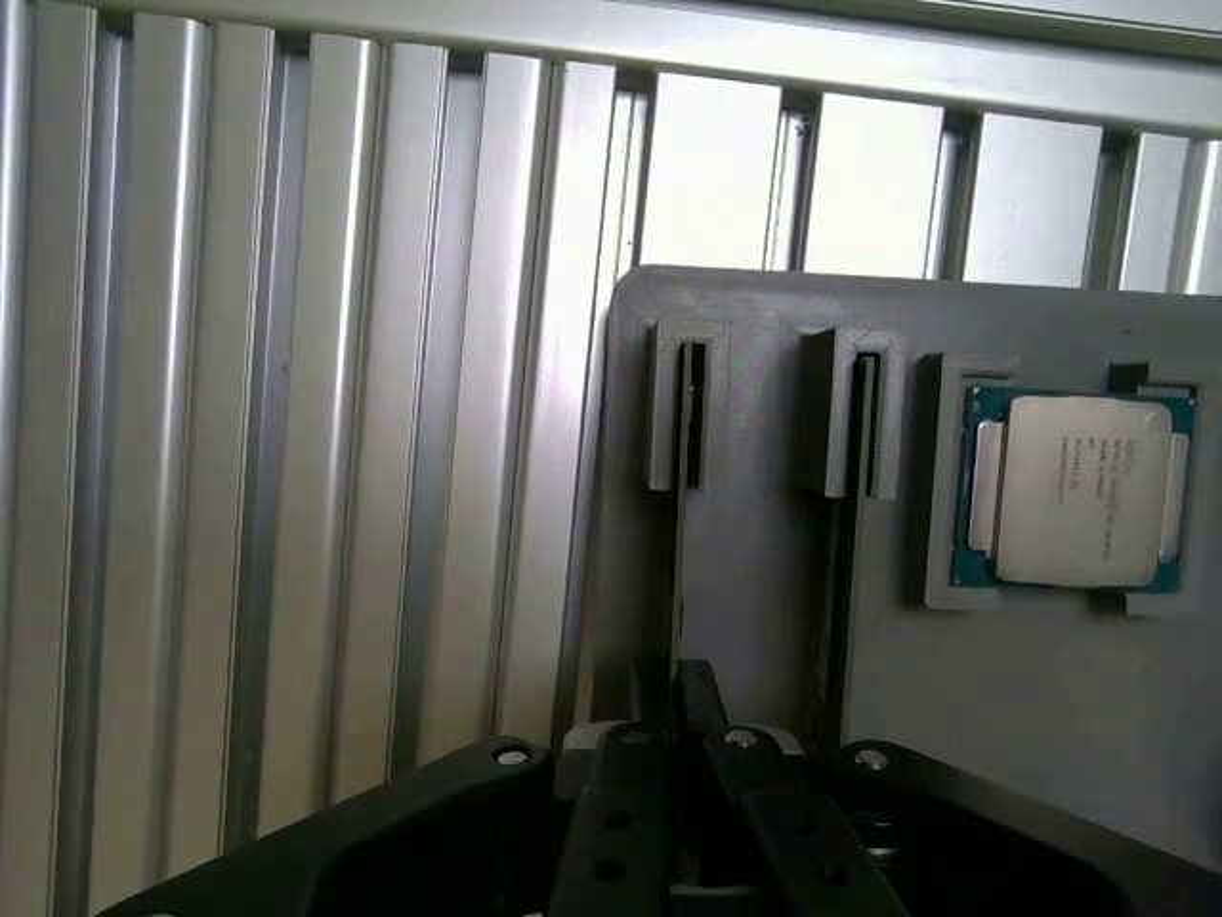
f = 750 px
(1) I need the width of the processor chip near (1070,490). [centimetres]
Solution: 3.8
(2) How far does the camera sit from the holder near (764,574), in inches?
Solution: 6.9
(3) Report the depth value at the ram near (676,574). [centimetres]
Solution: 16.2
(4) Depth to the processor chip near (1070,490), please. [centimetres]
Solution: 16.4
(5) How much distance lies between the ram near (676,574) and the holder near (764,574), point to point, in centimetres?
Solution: 2.6
